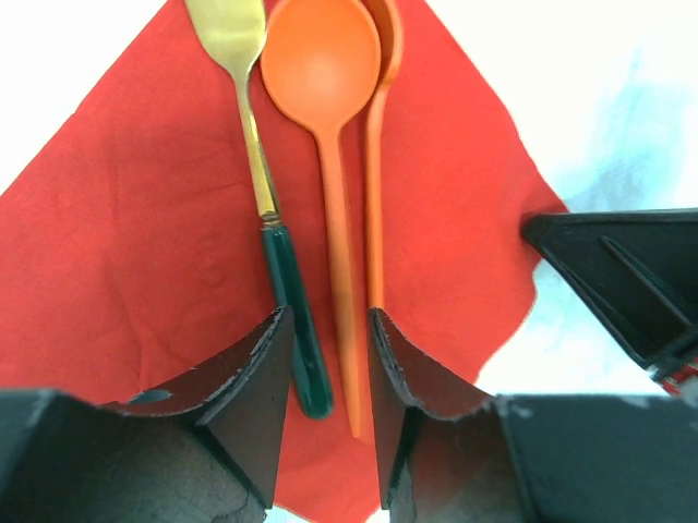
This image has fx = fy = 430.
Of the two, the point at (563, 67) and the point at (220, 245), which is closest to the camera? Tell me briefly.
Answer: I'd say the point at (220, 245).
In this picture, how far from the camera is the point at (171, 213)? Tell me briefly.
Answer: The camera is 14.5 centimeters from the point at (171, 213).
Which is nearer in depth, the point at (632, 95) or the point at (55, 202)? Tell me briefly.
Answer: The point at (55, 202), I think.
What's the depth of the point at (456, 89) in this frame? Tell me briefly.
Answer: The depth is 18.3 centimeters.
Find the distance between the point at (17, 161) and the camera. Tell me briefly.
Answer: 12.5 centimeters from the camera.
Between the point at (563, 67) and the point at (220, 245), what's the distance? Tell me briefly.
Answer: 18.5 centimeters
